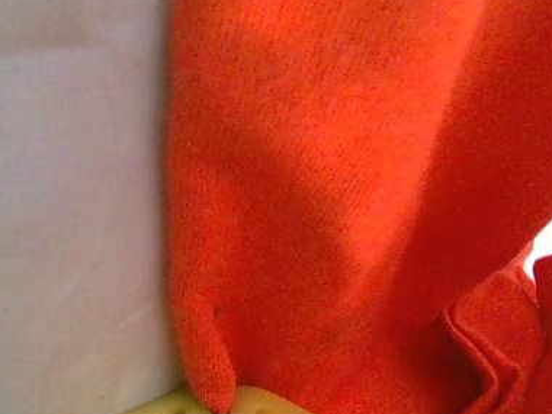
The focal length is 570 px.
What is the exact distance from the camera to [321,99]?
6.5 cm

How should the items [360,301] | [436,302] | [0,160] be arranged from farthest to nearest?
[436,302] > [360,301] > [0,160]

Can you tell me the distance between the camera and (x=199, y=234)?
0.067 meters

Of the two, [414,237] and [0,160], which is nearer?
[0,160]

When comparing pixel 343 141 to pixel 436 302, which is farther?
pixel 436 302

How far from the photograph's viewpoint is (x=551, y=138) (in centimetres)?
9.8

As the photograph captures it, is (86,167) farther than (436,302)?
No

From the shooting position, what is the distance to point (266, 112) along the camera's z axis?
6.1 cm

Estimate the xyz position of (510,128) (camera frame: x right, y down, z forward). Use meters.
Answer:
(0.038, -0.013, 0.099)

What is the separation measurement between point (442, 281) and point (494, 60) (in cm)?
4.4

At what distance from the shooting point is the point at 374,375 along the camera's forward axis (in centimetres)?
12.4

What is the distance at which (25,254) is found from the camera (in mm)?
50

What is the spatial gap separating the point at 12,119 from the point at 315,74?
0.033m

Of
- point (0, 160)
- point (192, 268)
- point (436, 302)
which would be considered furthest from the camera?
point (436, 302)

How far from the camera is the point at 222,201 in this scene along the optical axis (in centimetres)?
6.6

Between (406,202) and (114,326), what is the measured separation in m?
0.049

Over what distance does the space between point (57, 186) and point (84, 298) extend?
0.050 feet

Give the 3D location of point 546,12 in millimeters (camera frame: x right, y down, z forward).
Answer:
(40, -29, 89)

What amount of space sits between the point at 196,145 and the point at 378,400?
0.086 m

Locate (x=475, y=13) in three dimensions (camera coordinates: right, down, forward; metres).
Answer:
(0.026, -0.026, 0.079)

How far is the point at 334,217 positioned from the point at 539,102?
44mm

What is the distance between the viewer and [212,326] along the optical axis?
0.076 metres

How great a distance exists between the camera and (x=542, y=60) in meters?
0.093
